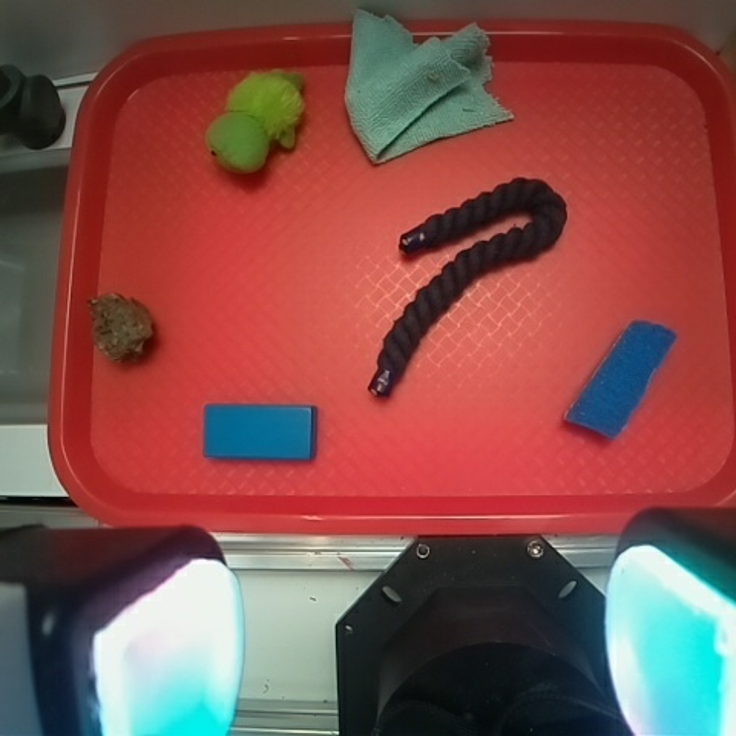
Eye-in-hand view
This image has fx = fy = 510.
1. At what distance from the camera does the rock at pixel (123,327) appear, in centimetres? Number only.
28.8
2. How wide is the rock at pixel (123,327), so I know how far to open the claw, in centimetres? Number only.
3.3
